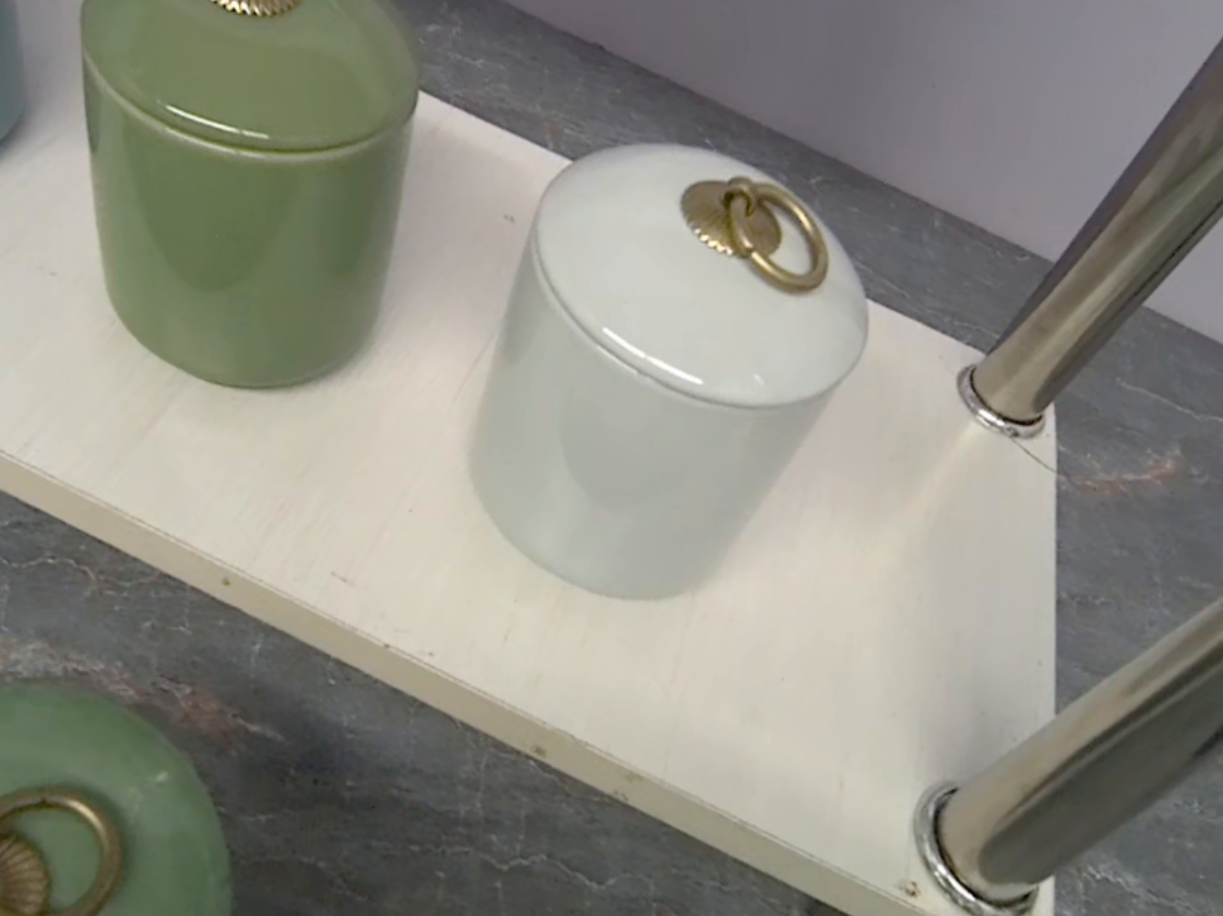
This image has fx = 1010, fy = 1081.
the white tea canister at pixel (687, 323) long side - 4 inches
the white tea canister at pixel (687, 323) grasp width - 3 inches
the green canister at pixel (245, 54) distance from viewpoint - 8 inches
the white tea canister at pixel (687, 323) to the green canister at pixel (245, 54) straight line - 4 inches
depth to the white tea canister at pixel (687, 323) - 8 inches
